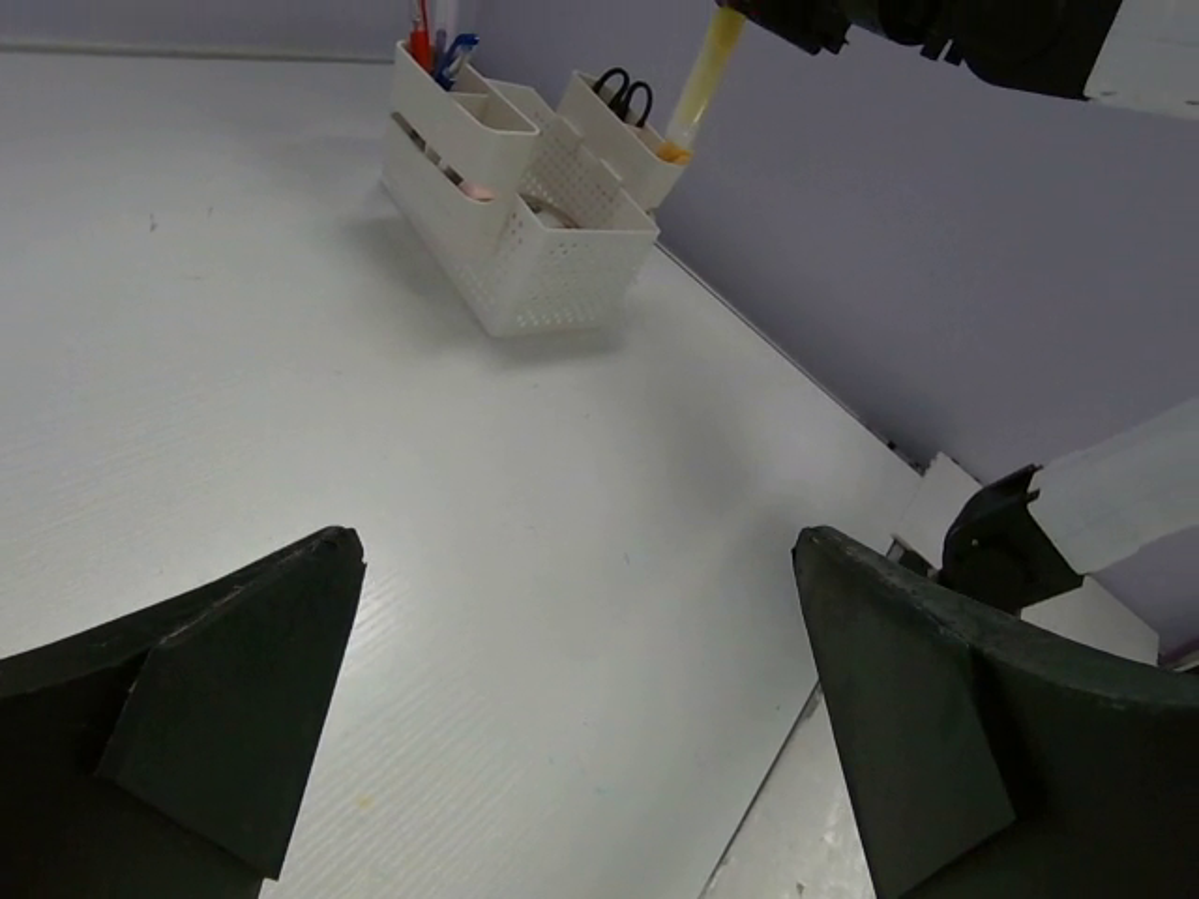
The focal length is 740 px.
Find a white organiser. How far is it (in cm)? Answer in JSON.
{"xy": [480, 139], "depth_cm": 46.4}
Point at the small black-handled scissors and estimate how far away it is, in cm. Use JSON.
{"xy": [622, 102], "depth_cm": 61.7}
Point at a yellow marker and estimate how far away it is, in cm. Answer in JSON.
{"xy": [680, 145], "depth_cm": 56.7}
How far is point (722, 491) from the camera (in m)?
0.56
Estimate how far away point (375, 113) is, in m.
0.69
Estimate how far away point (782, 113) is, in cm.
72.3
